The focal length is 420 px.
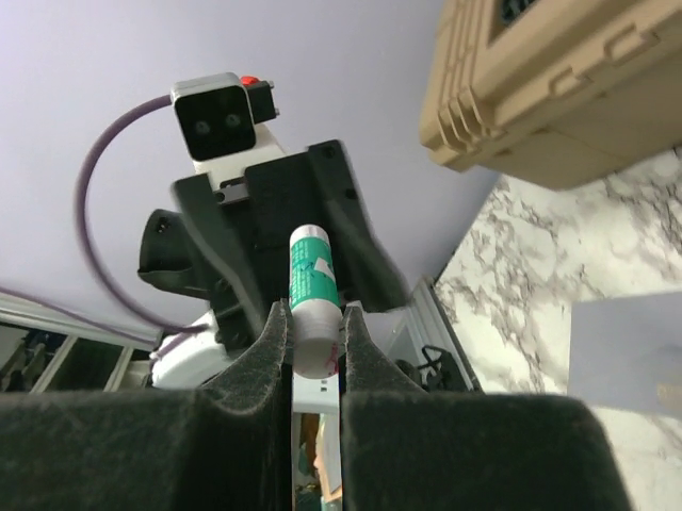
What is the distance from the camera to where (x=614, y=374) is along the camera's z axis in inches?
16.13

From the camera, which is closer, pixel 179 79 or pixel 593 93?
pixel 593 93

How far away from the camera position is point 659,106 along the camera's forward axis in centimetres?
35.2

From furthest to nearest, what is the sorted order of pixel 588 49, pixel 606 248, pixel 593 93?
pixel 606 248, pixel 593 93, pixel 588 49

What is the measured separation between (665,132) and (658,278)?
0.14 meters

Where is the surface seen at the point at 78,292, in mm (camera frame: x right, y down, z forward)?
(-496, 63, 771)

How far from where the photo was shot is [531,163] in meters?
0.47

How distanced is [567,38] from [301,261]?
0.27 m

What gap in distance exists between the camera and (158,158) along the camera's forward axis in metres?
0.66

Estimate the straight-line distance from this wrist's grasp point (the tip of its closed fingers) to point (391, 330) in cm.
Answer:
77.9

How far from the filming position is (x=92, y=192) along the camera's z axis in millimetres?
674

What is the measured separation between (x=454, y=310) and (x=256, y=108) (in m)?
0.55

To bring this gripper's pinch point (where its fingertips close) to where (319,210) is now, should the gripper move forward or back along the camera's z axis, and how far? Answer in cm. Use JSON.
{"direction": "forward", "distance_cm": 9.1}

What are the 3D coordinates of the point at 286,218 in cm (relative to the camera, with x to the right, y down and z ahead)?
(-3.3, -2.3, 23.7)

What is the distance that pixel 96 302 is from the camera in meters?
0.79

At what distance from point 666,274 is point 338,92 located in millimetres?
486

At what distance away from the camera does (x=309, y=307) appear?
14.9cm

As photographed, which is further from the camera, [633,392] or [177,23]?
[177,23]

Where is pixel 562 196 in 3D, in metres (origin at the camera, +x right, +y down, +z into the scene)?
(0.285, -0.081, 0.543)

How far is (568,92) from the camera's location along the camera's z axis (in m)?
0.32

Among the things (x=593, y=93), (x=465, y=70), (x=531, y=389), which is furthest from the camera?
(x=531, y=389)

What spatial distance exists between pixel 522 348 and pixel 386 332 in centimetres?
40.5

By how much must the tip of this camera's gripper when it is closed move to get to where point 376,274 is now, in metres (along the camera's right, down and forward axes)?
(0.020, -0.013, 0.034)

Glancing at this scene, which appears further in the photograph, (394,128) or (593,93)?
(394,128)

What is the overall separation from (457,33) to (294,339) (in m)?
0.46

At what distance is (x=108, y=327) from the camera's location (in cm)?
80.2

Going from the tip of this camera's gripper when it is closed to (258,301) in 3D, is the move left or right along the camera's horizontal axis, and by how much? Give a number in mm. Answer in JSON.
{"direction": "left", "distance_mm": 29}
